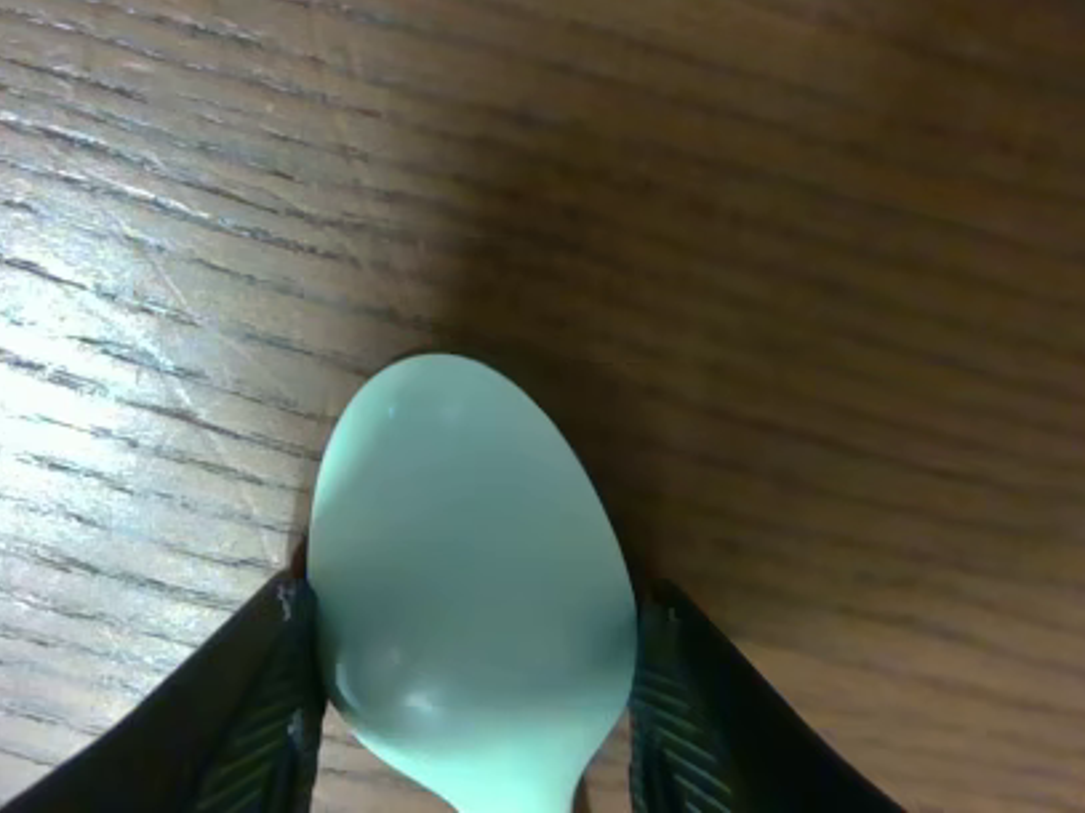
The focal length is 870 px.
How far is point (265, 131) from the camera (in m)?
0.080
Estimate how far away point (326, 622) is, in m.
0.089
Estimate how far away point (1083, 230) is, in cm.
8.4
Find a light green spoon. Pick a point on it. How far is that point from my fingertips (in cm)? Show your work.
Where the fingertips would meet: pixel (464, 647), depth: about 9.5 cm
Light green spoon: pixel (465, 558), depth: about 8.6 cm
Ahead = object depth - fingertip depth = 8.6 - 9.5 = -0.9 cm
Right of the fingertips: about 0.0 cm
Down from the fingertips: about -1.2 cm
Straight-line distance = sqrt(ahead^2 + right^2 + down^2) = sqrt((-0.9)^2 + 0.0^2 + (-1.2)^2) = 1.5 cm
